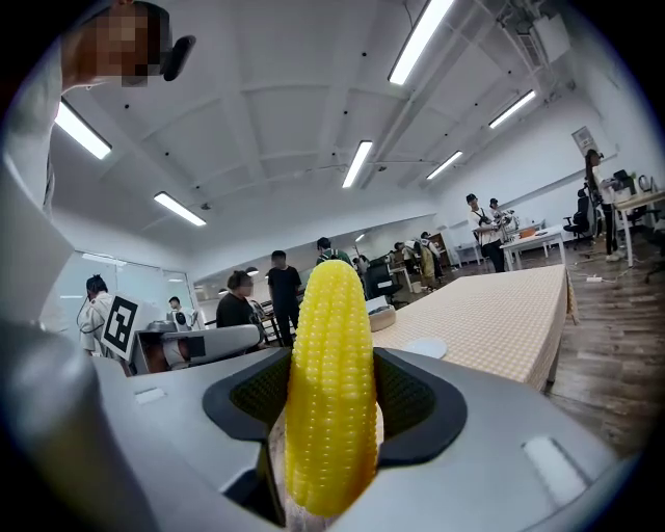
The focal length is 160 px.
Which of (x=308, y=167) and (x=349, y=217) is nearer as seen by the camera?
(x=308, y=167)

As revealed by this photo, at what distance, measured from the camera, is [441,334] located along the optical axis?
1.616 ft

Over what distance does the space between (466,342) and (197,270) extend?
473.5 centimetres

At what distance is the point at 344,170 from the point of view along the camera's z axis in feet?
9.712

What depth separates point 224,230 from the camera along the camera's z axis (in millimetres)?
3466

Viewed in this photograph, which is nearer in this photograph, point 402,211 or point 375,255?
point 402,211

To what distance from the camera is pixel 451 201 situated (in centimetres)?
425.3

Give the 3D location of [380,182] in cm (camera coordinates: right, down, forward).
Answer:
(149.9, -271.7, 446.6)

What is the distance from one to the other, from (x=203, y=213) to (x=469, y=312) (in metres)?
4.872

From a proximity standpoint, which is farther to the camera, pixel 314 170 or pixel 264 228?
pixel 264 228

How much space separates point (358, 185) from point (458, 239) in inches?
149.91

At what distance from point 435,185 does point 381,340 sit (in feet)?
20.286

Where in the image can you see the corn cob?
(330,395)

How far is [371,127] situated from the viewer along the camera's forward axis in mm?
2420

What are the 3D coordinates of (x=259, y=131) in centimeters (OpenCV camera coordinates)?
(-124.8, -232.4, 200.9)

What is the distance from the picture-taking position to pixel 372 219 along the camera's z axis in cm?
438.9

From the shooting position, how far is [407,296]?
3.670 m

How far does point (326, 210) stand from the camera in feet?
13.486
